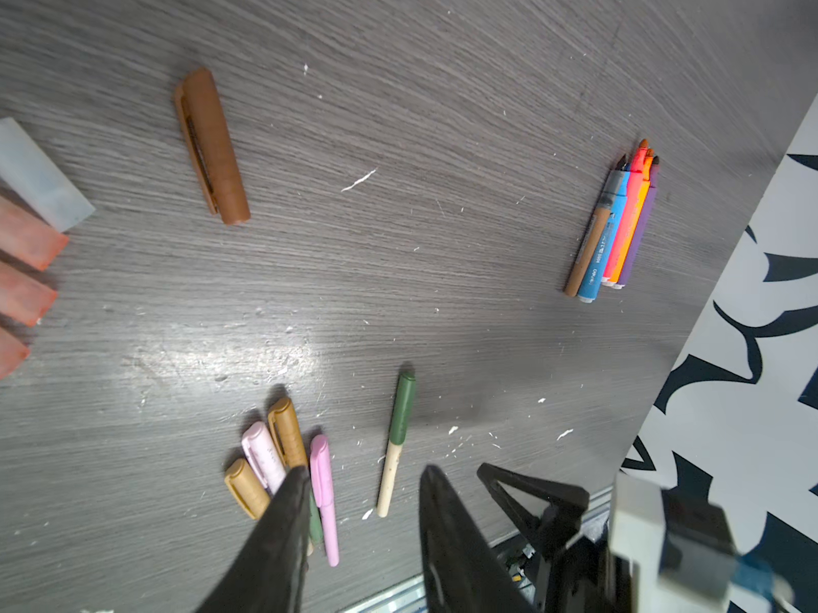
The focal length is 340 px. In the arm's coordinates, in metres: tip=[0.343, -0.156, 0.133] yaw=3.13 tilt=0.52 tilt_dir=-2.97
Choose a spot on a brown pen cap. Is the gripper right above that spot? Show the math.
Brown pen cap: pixel (198, 98)
Where the gripper would land: (253, 318)
Error right in the image ≈ -0.014 m
Error up in the image ≈ 0.100 m
Image right, in the arm's axes = (cos(yaw), sin(yaw)) = (cos(3.13), sin(3.13)) = (-1.000, 0.012)
Image up, in the arm's axes = (-sin(yaw), cos(yaw)) = (-0.012, -1.000)
Move = error right · image right + error up · image up = -0.014 · (-1.000, 0.012) + 0.100 · (-0.012, -1.000) = (0.013, -0.100) m
Target = tip + move = (0.343, -0.156) + (0.013, -0.100) = (0.356, -0.256) m
Distance to move = √(0.013² + (-0.100)²) = 0.101 m
Lined up (within 0.02 m)? 0.101 ≥ 0.02, so no
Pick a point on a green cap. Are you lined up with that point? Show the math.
Green cap: pixel (406, 381)
Where the gripper would land: (253, 318)
Error right in the image ≈ 0.103 m
Error up in the image ≈ -0.071 m
Image right, in the arm's axes = (cos(yaw), sin(yaw)) = (cos(3.13), sin(3.13)) = (-1.000, 0.012)
Image up, in the arm's axes = (-sin(yaw), cos(yaw)) = (-0.012, -1.000)
Move = error right · image right + error up · image up = 0.103 · (-1.000, 0.012) + (-0.071) · (-0.012, -1.000) = (-0.102, 0.072) m
Target = tip + move = (0.343, -0.156) + (-0.102, 0.072) = (0.241, -0.084) m
Distance to move = √((-0.102)² + 0.072²) = 0.125 m
Lined up (within 0.02 m)? 0.125 ≥ 0.02, so no
